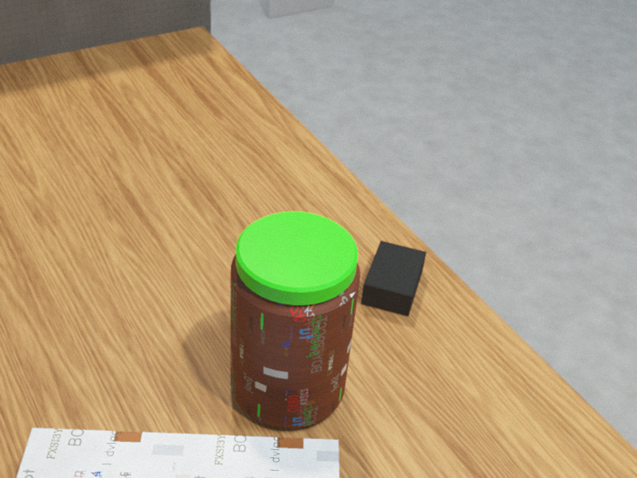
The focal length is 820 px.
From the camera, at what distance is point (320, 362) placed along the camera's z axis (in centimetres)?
54.6

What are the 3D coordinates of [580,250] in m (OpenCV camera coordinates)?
(0.717, 0.032, 2.245)

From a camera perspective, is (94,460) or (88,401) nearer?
(94,460)

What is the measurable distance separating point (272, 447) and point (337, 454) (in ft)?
0.138

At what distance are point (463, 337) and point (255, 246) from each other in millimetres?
227

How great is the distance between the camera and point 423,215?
91.20 inches

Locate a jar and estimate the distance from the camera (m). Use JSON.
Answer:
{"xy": [292, 317], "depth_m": 0.511}

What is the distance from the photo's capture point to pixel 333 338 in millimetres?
537

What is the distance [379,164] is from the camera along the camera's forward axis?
2.495 m

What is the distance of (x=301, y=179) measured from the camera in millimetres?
823

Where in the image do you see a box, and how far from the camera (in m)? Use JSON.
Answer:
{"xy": [393, 278], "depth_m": 0.684}

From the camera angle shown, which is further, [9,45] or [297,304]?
[9,45]

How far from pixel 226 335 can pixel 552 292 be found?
160.2 cm

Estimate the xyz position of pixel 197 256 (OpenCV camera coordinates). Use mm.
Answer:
(-106, 16, 724)

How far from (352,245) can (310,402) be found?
4.62 inches

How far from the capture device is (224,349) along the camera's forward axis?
64.4 cm

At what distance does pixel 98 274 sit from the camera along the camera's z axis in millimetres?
699

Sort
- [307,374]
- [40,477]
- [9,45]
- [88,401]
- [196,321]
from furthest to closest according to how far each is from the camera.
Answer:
[9,45]
[196,321]
[88,401]
[307,374]
[40,477]

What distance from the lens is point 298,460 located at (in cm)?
52.5
